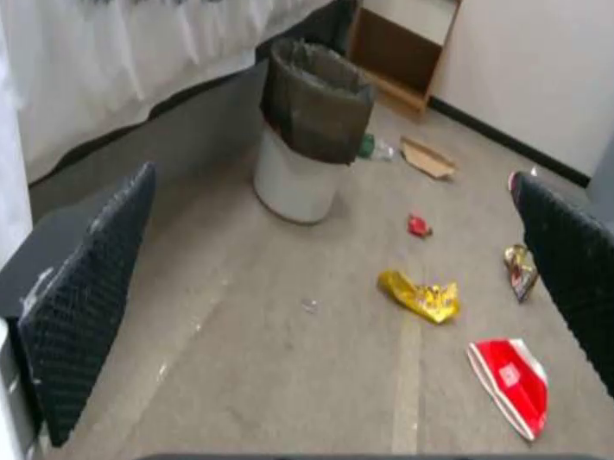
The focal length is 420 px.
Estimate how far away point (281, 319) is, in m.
0.73
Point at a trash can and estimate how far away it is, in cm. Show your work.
Pixel: (317, 101)
Endpoints: (265, 126), (360, 142)
Size in the image = sqrt((360 - 265)^2 + (142 - 126)^2) = 96 px
Real size ≈ 20.7 cm
Distance from the camera = focal length * real size / size in the image = 420 * 20.7 / 96 = 90.6 cm
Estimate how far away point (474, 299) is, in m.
0.98
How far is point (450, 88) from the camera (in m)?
2.00
